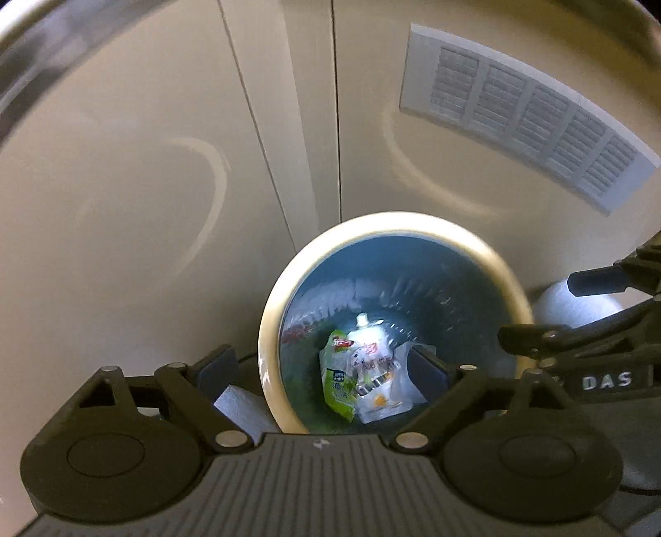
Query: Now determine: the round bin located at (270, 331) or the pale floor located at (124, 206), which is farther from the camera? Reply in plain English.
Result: Of the two, the round bin located at (270, 331) and the pale floor located at (124, 206), the farther is the round bin.
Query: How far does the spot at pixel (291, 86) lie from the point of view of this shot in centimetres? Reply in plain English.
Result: From the viewpoint of this photo, the spot at pixel (291, 86) is 25.8 centimetres away.
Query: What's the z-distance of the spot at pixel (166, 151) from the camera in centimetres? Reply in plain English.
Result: From the lens, the spot at pixel (166, 151) is about 16.7 centimetres away.
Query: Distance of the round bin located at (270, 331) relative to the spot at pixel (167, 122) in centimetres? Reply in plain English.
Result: The vector from the spot at pixel (167, 122) to the round bin located at (270, 331) has a length of 20.4 centimetres.
